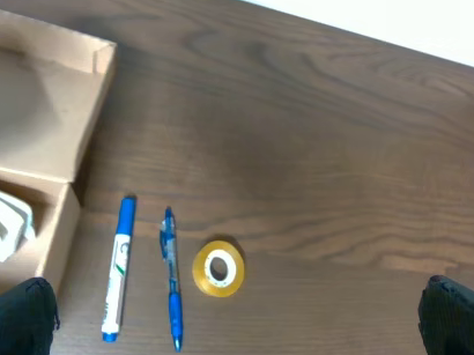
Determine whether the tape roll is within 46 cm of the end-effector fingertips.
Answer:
Yes.
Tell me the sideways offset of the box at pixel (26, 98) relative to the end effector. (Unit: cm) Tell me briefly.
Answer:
19 cm left to line up with the box at pixel (26, 98).
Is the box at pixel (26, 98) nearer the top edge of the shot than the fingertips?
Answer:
Yes.
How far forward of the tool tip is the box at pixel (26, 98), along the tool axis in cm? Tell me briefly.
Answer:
27 cm ahead.
